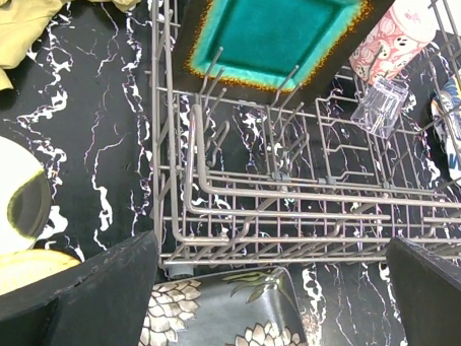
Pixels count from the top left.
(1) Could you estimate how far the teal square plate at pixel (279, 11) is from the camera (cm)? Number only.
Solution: 42.8
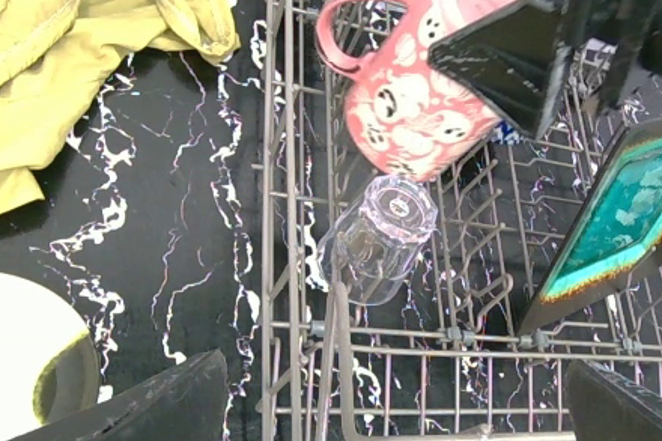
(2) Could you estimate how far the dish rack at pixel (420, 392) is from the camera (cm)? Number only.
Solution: 49.5
